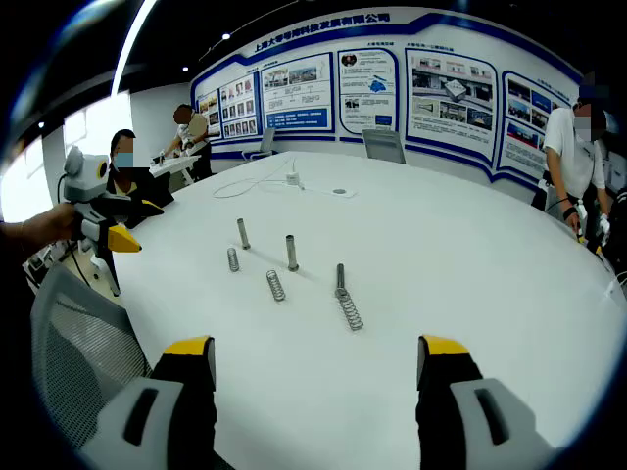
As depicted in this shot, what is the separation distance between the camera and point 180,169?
183.9 cm

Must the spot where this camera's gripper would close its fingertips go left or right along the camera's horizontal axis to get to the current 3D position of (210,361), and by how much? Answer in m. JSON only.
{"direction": "left", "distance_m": 0.060}

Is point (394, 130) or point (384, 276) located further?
point (394, 130)

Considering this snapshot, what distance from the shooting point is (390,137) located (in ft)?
4.89

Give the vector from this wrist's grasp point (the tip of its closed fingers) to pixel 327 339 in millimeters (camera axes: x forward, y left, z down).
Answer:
(89, -8, 48)

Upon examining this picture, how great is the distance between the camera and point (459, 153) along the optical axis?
1561 millimetres

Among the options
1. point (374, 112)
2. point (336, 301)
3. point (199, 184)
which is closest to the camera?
point (336, 301)

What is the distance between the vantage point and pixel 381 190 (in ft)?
2.00

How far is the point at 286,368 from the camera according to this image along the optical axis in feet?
0.61

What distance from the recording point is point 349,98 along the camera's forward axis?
190.2 centimetres

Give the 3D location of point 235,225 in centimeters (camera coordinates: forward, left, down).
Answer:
(44.7, 18.7, -3.8)

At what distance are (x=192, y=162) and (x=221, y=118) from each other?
1.92 m

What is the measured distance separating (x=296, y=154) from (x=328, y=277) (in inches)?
43.27

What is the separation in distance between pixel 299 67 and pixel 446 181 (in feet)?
8.01

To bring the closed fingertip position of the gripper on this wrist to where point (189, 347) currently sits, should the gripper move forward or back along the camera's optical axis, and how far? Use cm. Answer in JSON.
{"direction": "back", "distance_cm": 4.2}

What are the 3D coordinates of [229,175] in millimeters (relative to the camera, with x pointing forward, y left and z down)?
(856, 402, -306)

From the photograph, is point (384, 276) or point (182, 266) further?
point (182, 266)

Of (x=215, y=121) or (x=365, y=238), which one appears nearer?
(x=365, y=238)

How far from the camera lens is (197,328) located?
0.22 m

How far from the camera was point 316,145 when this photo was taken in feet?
8.12

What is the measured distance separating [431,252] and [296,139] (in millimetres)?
2719

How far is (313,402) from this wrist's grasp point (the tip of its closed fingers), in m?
0.10

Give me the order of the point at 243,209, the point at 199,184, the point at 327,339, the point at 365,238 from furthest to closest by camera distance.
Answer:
the point at 199,184
the point at 243,209
the point at 365,238
the point at 327,339

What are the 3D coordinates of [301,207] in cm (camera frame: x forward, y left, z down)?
(51.4, 4.0, -8.8)

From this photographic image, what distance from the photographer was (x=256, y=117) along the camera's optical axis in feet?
8.97

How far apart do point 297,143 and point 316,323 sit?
2811 millimetres

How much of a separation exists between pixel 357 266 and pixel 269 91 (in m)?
3.09
